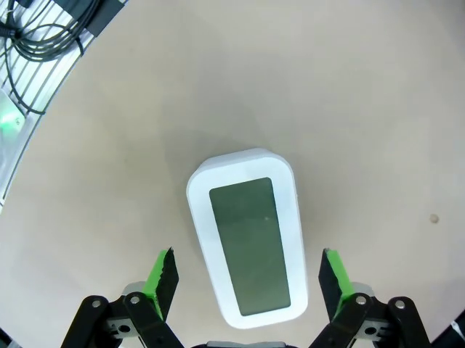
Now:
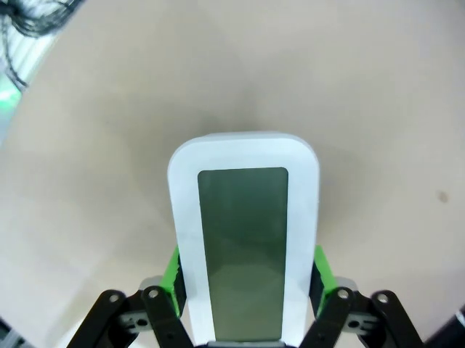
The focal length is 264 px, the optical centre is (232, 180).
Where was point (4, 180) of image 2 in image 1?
[18, 210]
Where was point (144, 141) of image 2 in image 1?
[160, 178]
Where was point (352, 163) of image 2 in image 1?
[350, 194]
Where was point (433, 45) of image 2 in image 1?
[427, 78]
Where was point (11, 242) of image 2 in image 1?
[25, 267]
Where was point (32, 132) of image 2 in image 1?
[46, 166]
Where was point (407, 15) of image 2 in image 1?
[404, 51]
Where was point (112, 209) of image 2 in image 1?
[129, 240]
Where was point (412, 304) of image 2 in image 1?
hidden
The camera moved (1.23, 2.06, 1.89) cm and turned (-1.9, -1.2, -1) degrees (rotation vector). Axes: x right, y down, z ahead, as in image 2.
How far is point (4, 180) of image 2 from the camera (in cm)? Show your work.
Match in image 1: (18, 210)
Lens distortion: too large to triangulate
Estimated depth ≈ 20.4 cm
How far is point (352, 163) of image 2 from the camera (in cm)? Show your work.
Match in image 1: (350, 194)
Lens distortion: too large to triangulate
Estimated depth ≈ 19.6 cm
